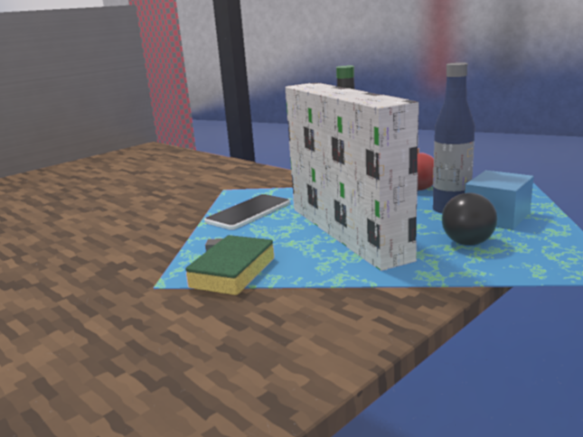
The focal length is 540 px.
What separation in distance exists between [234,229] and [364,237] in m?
0.243

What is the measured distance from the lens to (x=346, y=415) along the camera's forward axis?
48.7 cm

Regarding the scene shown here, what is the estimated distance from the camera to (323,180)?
0.812 metres

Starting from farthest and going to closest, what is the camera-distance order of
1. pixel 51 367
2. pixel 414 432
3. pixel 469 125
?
pixel 414 432 → pixel 469 125 → pixel 51 367

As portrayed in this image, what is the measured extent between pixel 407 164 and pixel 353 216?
0.111 meters

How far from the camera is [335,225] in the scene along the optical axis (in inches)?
31.64

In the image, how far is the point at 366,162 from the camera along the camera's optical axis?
2.243 feet

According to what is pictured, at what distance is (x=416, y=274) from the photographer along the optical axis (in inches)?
27.21

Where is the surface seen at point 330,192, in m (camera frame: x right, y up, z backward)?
(0.057, 0.038, -0.798)

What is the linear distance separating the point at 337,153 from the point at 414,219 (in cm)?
14.0

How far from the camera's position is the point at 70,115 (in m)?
1.400

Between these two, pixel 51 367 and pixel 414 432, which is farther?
pixel 414 432

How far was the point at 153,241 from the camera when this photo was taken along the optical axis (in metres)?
0.861

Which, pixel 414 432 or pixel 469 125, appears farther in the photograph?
pixel 414 432

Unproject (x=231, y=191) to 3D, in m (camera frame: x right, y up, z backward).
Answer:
(-0.118, 0.053, -1.071)

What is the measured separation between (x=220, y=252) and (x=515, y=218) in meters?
0.432

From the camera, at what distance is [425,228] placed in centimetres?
82.9

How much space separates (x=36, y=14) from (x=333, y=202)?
0.961 metres

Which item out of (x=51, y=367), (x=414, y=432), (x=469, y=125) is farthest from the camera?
(x=414, y=432)

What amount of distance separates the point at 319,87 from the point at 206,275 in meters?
0.350

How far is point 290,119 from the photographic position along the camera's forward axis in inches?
34.65

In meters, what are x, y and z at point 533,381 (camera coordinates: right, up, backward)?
(0.637, -0.429, -1.442)
